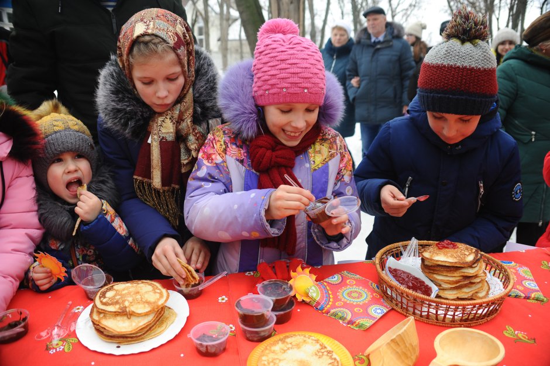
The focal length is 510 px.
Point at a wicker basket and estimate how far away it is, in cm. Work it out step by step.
Position in the image: (439, 304)
Edge pixels: (379, 283), (501, 304)
Span in the image = sqrt((501 - 379)^2 + (304 - 283)^2) = 124 px
Actual span ≈ 27.0 cm
Distance from the camera = focal length * actual span / span in the image = 510 * 27.0 / 124 = 111.0 cm
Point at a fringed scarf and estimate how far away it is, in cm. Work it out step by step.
Position in the image: (168, 124)
Edge pixels: (159, 9), (175, 226)
Span in the image = sqrt((175 - 159)^2 + (226 - 9)^2) = 218 px
Actual span ≈ 59.0 cm
Distance from the camera = focal length * actual span / span in the image = 510 * 59.0 / 218 = 138.0 cm
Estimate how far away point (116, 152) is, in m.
1.426
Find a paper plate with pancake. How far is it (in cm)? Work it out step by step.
Position in the image: (136, 323)
Edge pixels: (77, 336), (188, 315)
Span in the image = sqrt((188 - 77)^2 + (336 - 315)^2) = 113 px
Actual span ≈ 23.7 cm
Distance from the camera = focal length * actual span / span in the image = 510 * 23.7 / 113 = 107.0 cm
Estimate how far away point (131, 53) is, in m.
1.299
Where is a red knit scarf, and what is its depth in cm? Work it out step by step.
Position in the image: (274, 175)
Edge pixels: (277, 138), (280, 250)
Span in the image = sqrt((280 - 277)^2 + (250 - 138)^2) = 112 px
Actual span ≈ 28.4 cm
Distance from the camera = focal length * actual span / span in the image = 510 * 28.4 / 112 = 129.3 cm
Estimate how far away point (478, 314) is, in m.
1.106
